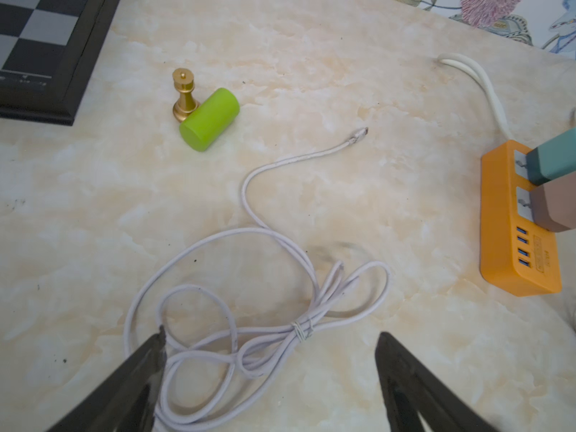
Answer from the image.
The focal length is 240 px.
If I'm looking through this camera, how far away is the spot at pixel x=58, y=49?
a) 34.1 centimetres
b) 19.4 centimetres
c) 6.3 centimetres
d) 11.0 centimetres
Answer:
b)
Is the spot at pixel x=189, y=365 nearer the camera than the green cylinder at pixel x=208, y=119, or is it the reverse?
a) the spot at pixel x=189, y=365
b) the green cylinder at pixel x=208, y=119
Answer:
a)
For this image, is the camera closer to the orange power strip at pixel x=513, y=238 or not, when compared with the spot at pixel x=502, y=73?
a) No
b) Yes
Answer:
b)
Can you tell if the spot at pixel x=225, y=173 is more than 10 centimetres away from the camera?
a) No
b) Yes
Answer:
b)
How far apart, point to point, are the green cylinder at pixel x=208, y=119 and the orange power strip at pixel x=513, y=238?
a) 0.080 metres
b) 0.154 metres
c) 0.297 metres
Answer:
c)
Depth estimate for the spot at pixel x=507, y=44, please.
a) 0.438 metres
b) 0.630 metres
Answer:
a)
